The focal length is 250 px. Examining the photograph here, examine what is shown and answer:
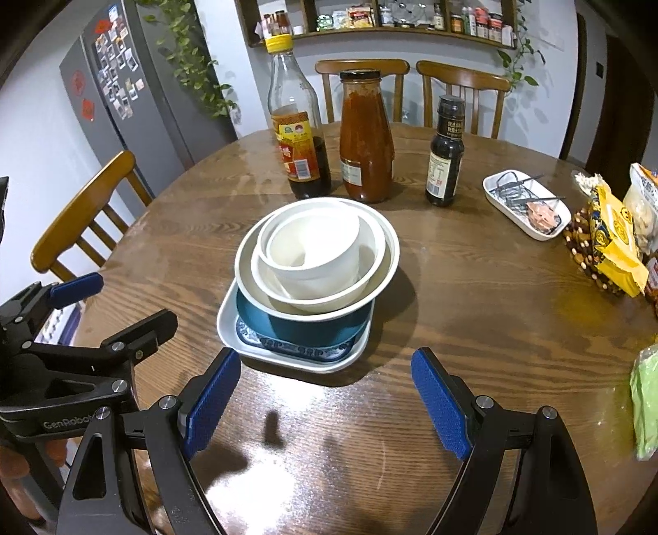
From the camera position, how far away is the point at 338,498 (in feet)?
0.492

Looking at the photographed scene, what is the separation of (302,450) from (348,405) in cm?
5.6

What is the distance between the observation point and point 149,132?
0.872m

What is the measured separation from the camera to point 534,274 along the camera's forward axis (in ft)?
0.791

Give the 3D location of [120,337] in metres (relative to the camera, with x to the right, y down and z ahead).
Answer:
(-0.101, 0.027, 0.092)

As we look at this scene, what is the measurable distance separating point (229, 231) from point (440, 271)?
0.296 meters

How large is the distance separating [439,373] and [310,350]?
140 millimetres

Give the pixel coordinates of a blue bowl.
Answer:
(313, 327)

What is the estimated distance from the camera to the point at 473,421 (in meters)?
0.066

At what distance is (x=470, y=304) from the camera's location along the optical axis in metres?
0.236

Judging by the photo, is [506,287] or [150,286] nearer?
[506,287]

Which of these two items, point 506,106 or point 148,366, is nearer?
point 148,366

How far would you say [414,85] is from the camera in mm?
946

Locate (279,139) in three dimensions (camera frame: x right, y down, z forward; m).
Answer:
(-0.062, -0.188, 0.295)

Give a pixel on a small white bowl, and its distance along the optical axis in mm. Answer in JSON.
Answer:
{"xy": [313, 251], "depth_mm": 229}

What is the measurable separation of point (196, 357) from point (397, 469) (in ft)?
0.745

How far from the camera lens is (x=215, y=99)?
102.4 centimetres

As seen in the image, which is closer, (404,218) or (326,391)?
(326,391)

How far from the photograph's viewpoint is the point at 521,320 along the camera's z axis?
21.2 centimetres
